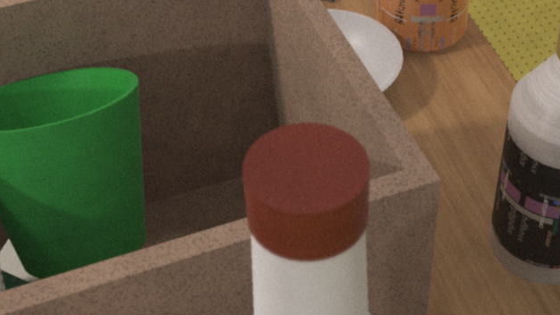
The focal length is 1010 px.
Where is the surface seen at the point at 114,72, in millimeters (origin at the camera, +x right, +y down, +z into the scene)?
(-85, -44, 523)

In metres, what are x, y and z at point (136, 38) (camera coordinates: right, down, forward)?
(-0.078, -0.064, 0.549)

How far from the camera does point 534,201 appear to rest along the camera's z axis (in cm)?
54.0

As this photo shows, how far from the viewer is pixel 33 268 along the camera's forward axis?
502 millimetres

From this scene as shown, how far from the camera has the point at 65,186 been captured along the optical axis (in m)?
0.471

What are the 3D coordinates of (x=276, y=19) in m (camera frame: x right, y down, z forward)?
(-0.002, -0.075, 0.550)

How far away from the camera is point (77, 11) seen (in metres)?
0.524

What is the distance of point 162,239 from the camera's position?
2.018 feet

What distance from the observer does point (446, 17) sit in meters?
0.707

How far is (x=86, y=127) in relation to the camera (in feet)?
1.518

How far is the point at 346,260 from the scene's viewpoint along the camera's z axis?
0.804ft

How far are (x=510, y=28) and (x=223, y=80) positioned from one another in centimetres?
127.6

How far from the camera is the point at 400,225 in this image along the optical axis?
16.65 inches

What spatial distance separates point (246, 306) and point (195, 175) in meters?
0.222
